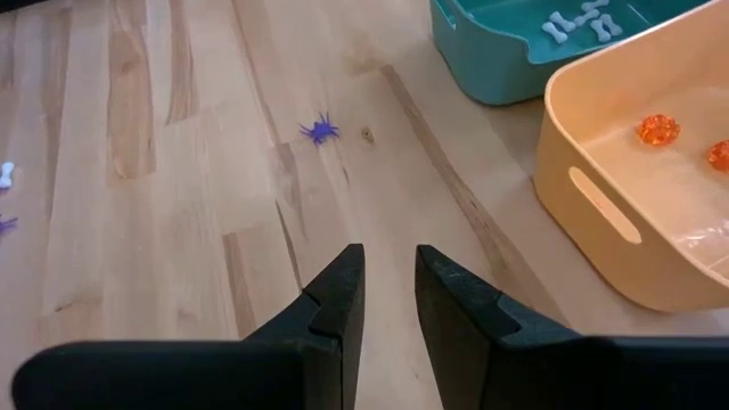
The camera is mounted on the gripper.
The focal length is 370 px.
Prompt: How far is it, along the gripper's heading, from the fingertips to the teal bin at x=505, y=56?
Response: 16 centimeters.

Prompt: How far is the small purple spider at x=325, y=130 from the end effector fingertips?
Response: 21 centimeters.

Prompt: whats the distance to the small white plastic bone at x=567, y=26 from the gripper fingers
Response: 32 centimeters.

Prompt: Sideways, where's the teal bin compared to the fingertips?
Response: 8 centimeters right.

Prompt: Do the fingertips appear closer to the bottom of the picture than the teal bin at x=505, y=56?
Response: Yes.

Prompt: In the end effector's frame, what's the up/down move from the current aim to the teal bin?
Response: 6 centimeters up.

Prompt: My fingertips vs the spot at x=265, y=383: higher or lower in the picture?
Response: Higher.

